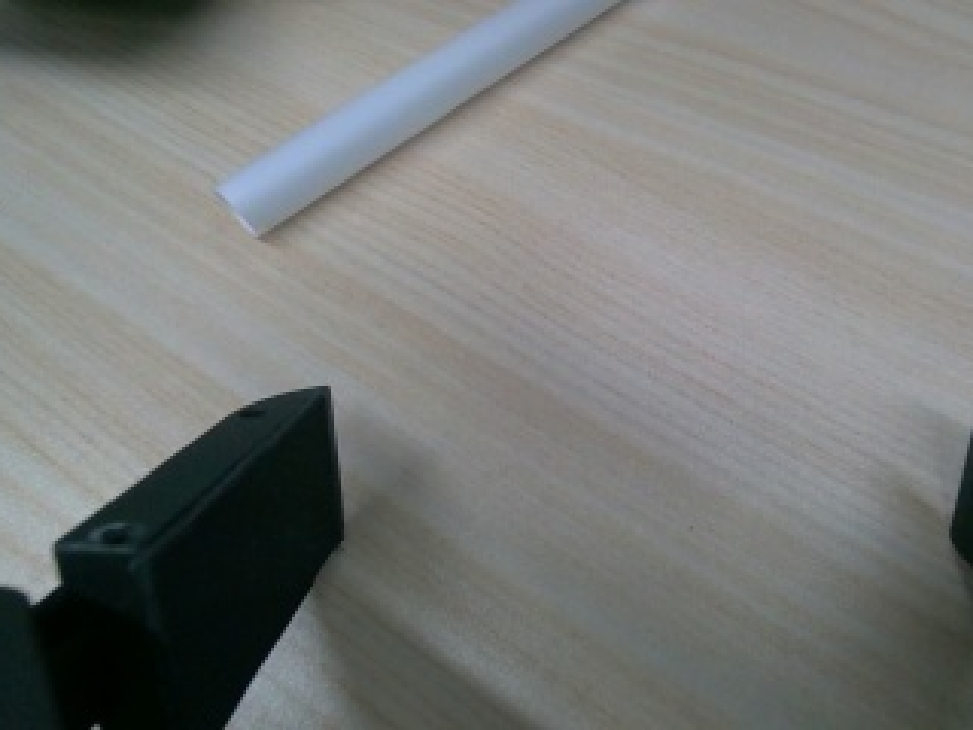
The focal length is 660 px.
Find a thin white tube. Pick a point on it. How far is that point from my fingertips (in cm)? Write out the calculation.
Where the fingertips would meet: at (631, 403), depth ≈ 11.2 cm
Thin white tube: at (342, 144), depth ≈ 12.3 cm
Forward = object depth - fingertip depth = 12.3 - 11.2 = 1.1 cm
Right of the fingertips ≈ -5.3 cm
Down from the fingertips ≈ -4.8 cm
Straight-line distance = √(forward² + right² + down²) = √(1.1² + (-5.3)² + (-4.8)²) = 7.2 cm
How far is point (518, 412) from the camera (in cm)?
10.8
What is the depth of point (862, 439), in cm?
10.5
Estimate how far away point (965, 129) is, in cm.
13.6
